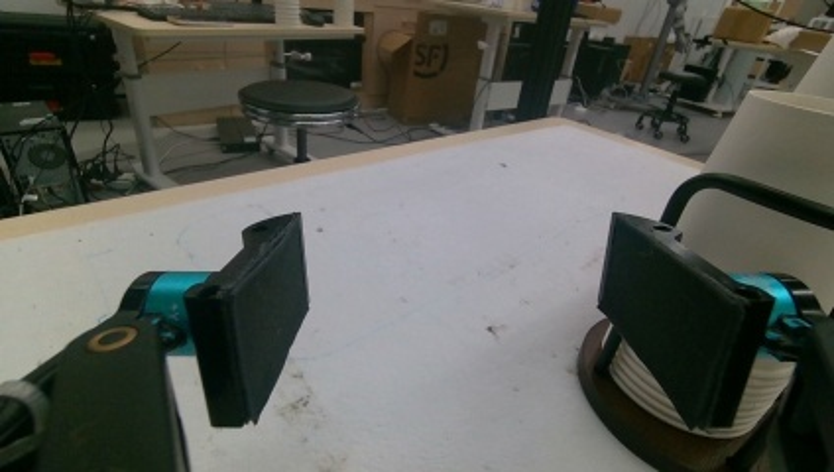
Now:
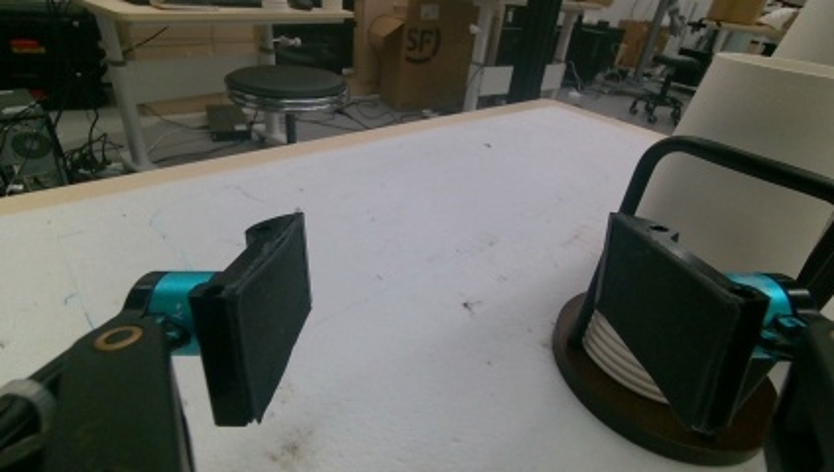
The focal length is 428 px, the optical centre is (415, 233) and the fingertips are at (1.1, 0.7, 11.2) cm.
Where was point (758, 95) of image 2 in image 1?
[788, 135]
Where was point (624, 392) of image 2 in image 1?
[653, 422]
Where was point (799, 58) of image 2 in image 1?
[824, 92]
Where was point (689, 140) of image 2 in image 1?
[722, 177]
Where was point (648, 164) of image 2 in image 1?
[681, 197]
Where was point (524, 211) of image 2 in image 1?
[542, 233]
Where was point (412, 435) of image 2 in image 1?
[444, 463]
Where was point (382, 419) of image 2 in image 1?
[414, 446]
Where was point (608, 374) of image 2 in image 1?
[638, 404]
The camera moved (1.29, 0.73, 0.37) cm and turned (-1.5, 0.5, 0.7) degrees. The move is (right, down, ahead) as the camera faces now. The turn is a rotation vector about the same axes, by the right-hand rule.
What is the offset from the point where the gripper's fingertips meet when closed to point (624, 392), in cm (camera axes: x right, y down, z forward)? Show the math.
In image 1: (653, 422)
Lens distortion: small
Without the rotation = (653, 422) rotated by (1.5, -0.5, -0.7) degrees = (648, 405)
Disparity in x = 648 - 624 = 24 px
Pixels from centre = 648 - 415 = 233 px
Depth = (focal length · move right - pixels from centre · move ahead) / disparity = (428 · 1.29 - 233 · 0.37) / 24 = (552.12 - 86.21) / 24 = 465.91 / 24 = 19.4 cm
Right of the camera ≈ 9.6 cm
Down from the camera ≈ 7.3 cm
Offset = (right, down, depth) - fingertips = (9.6, 7.3, 19.4) - (1.1, 0.7, 11.2) = (8.5, 6.6, 8.2) cm
Between the fingers? no
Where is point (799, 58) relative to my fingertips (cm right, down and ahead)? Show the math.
In image 1: (824, 92)
Lens distortion: small
Without the rotation = (824, 92) rotated by (1.5, -0.5, -0.7) degrees = (819, 76)
Disparity in x = 819 - 799 = 20 px
Pixels from centre = 819 - 415 = 404 px
Depth = (focal length · move right - pixels from centre · move ahead) / disparity = (428 · 1.29 - 404 · 0.37) / 20 = (552.12 - 149.48) / 20 = 402.64 / 20 = 20.1 cm
Right of the camera ≈ 18.2 cm
Down from the camera ≈ -8.3 cm
Offset = (right, down, depth) - fingertips = (18.2, -8.3, 20.1) - (1.1, 0.7, 11.2) = (17.1, -9.0, 8.9) cm
Between the fingers? no
